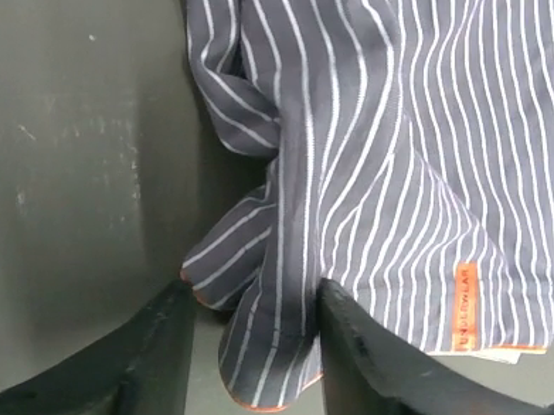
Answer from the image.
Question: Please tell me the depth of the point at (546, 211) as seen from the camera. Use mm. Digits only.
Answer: 212

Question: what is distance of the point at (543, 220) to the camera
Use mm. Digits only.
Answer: 211

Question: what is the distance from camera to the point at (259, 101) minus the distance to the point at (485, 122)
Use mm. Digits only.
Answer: -59

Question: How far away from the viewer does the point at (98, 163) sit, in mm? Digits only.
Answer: 132

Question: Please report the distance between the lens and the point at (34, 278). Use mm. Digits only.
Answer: 127

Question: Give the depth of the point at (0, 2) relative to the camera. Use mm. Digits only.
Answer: 116

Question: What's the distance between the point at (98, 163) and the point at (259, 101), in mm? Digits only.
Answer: 43

